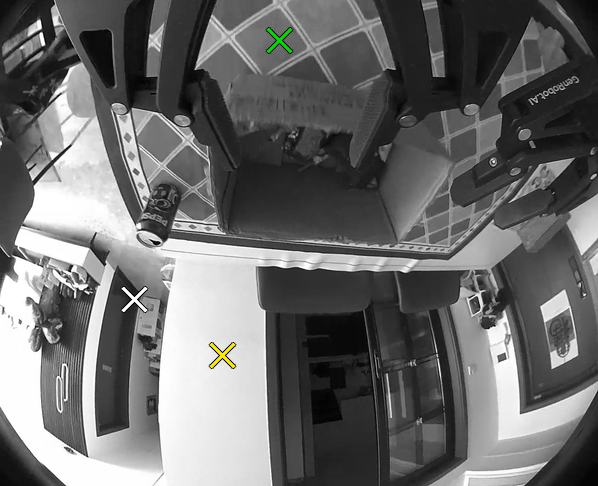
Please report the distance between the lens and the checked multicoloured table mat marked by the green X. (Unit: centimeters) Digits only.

20.7

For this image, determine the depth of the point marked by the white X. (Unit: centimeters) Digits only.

261.3

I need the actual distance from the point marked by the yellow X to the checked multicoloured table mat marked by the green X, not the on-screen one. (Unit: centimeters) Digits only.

130.8

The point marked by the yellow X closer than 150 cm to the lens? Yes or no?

yes

